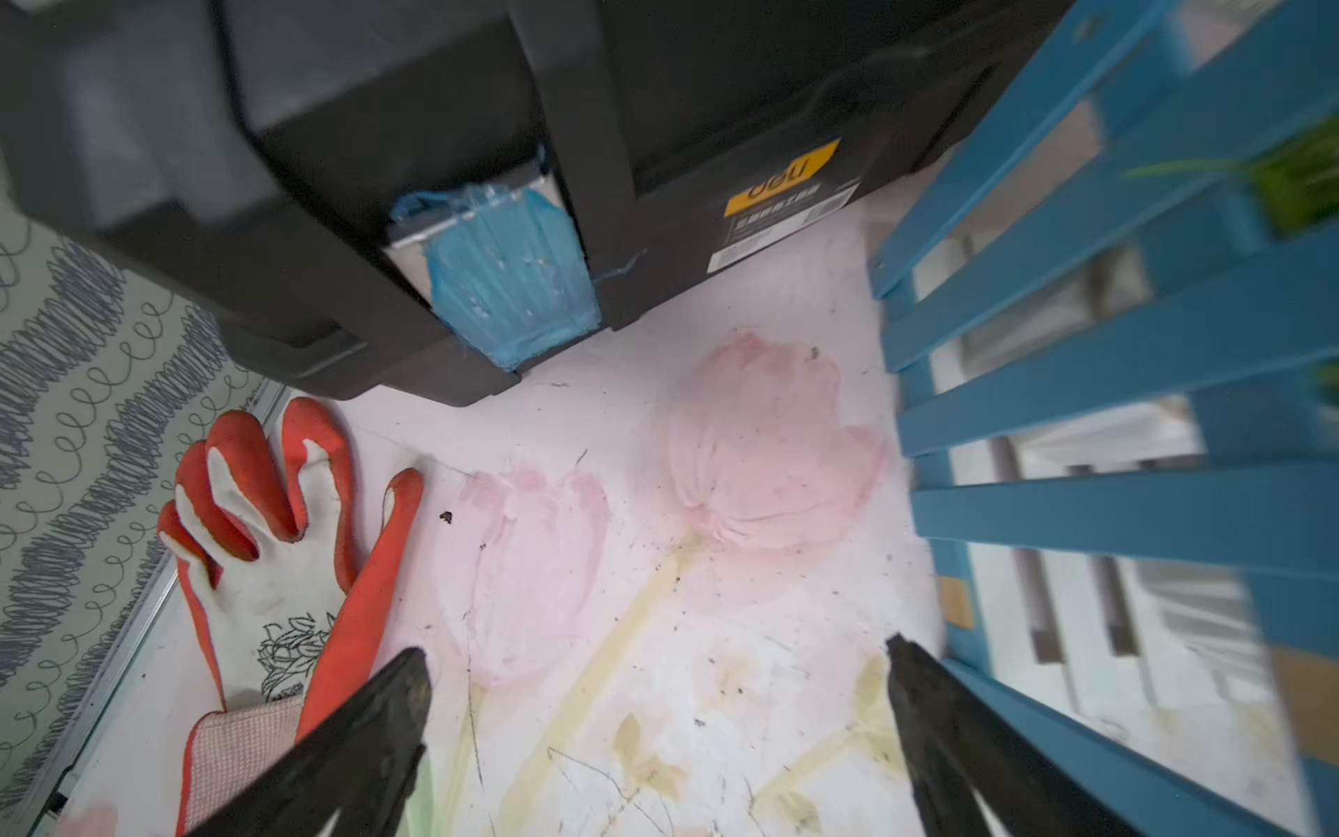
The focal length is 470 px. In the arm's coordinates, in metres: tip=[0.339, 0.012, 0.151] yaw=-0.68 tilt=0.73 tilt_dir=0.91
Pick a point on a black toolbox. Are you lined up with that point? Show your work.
Black toolbox: pixel (220, 134)
Spot straight below the gripper: (666, 597)
Offset right in the image ≈ -0.078 m
Offset up in the image ≈ 0.090 m
Image right, in the arm's axes = (cos(yaw), sin(yaw)) = (cos(-0.68), sin(-0.68)) = (0.778, -0.629)
Image up, in the arm's axes = (-sin(yaw), cos(yaw)) = (0.629, 0.778)
Move = offset right × image right + offset up × image up = -0.078 × (0.778, -0.629) + 0.090 × (0.629, 0.778) = (-0.004, 0.119) m
Target = tip + move = (0.339, 0.012) + (-0.004, 0.119) = (0.335, 0.131) m
Distance to move = √((-0.004)² + 0.119²) = 0.119 m
Lined up (within 0.02 m)? 0.119 ≥ 0.02, so no
